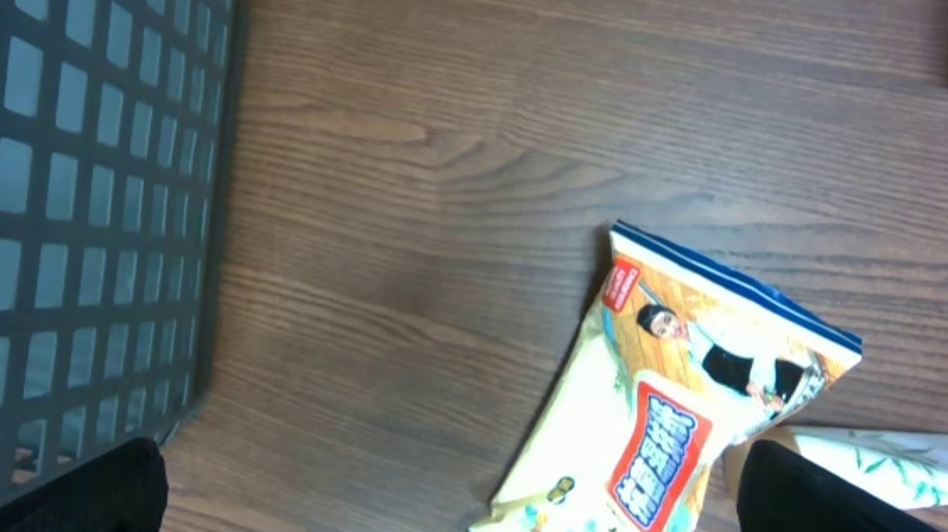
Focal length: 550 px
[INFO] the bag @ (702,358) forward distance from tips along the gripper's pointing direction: 164 mm.
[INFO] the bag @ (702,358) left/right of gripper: Right.
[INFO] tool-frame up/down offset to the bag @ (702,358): Down by 90 mm.
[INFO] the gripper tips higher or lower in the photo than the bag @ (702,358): Lower.
